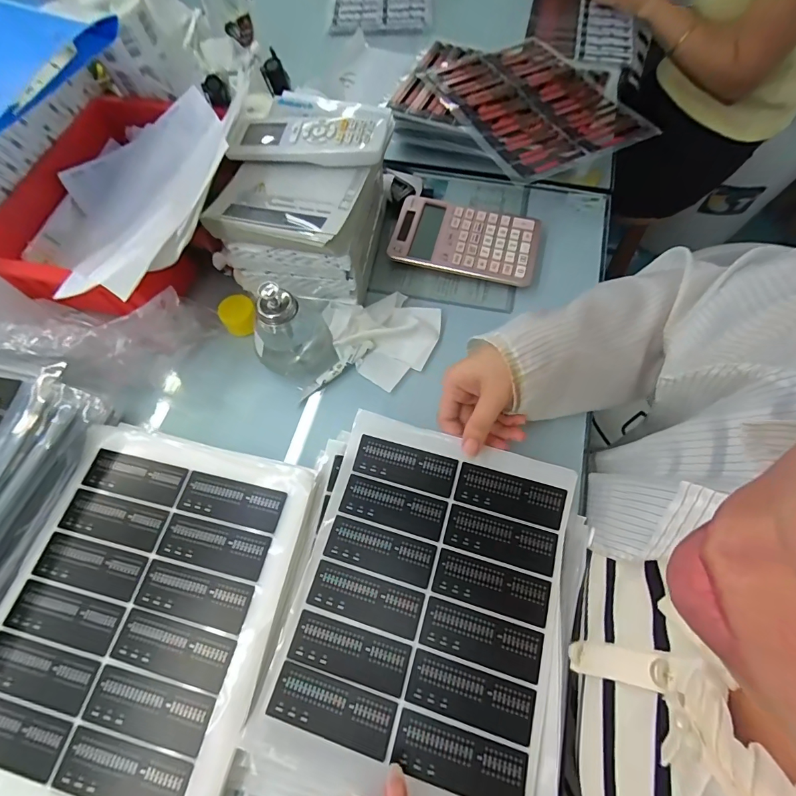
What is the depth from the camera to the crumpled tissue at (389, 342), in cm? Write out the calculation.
Edge pixels: (323, 316), (441, 316)
True size across the view ≈ 13.2 cm
Size in pixels = 441 − 323 = 118 px
Focal length ≈ 400 px
Distance = focal length × true size ÷ size in pixels = 400 × 13.2 ÷ 118 = 44.7 cm
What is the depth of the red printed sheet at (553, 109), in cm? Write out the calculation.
Edge pixels: (421, 73), (657, 132)
True size across the view ≈ 32.4 cm
Size in pixels = √((657 − 421)² + (132 − 73)²) = 243 px
Distance = focal length × true size ÷ size in pixels = 400 × 32.4 ÷ 243 = 53.3 cm
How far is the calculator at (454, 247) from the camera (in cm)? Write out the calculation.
Edge pixels: (395, 225), (537, 256)
True size across the view ≈ 18.3 cm
Size in pixels = √((537 − 395)² + (256 − 225)²) = 145 px
Distance = focal length × true size ÷ size in pixels = 400 × 18.3 ÷ 145 = 50.5 cm
